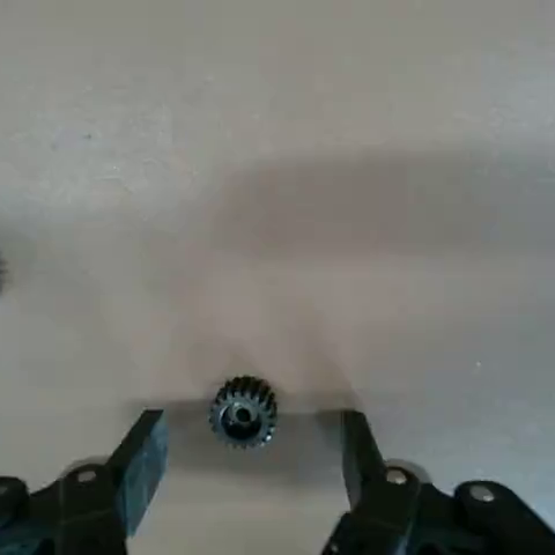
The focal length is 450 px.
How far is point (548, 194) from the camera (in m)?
0.134
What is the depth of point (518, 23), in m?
0.125
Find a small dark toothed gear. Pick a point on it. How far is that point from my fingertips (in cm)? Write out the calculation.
Where the fingertips would meet: pixel (255, 429), depth ≈ 15.6 cm
Small dark toothed gear: pixel (243, 419), depth ≈ 14.9 cm
Ahead = object depth − fingertip depth = 14.9 − 15.6 = -0.7 cm
Right of the fingertips ≈ -0.4 cm
Down from the fingertips ≈ -0.6 cm
Distance = √(ahead² + right² + down²) = √((-0.7)² + (-0.4)² + (-0.6)²) = 1.0 cm
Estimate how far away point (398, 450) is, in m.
0.155
